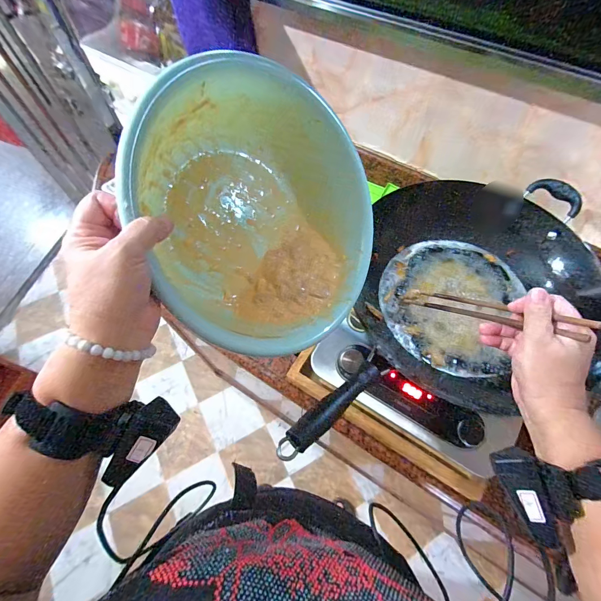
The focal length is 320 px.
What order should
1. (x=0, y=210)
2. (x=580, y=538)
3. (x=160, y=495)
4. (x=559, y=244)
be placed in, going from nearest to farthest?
(x=580, y=538)
(x=559, y=244)
(x=160, y=495)
(x=0, y=210)

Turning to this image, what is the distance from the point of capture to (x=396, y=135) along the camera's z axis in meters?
0.764

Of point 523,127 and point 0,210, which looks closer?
point 523,127

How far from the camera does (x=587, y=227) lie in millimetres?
687

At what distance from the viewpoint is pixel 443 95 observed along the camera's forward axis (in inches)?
25.08

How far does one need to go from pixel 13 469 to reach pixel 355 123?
86.4 cm

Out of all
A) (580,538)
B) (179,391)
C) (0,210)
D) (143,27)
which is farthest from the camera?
(0,210)

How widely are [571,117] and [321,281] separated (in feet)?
1.870

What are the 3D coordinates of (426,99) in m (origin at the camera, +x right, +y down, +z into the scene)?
(0.260, -0.414, 0.659)

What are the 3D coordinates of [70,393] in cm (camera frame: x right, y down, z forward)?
(-15.8, 6.4, 22.0)

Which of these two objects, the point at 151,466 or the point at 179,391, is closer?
the point at 151,466

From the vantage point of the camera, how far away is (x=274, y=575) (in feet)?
0.700

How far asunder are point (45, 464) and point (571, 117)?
0.872 m

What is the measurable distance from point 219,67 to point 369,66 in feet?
1.651

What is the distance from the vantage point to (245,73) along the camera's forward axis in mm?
332

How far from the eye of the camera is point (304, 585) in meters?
0.213

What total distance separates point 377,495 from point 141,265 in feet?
4.558

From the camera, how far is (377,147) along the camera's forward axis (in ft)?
2.678

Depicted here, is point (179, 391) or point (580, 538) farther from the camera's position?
point (179, 391)

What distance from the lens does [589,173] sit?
0.615 metres

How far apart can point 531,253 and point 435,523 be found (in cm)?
112.6

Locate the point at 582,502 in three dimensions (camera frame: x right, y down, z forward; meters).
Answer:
(0.229, 0.164, 0.260)

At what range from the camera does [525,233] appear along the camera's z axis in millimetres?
614
